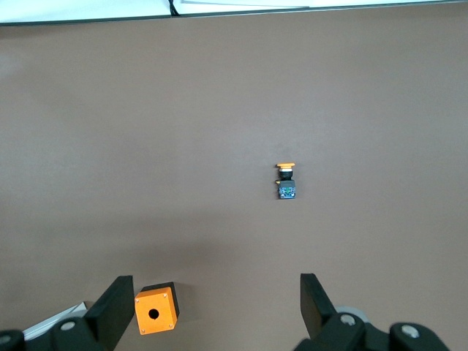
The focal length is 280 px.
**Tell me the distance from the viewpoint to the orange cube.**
0.578 m.

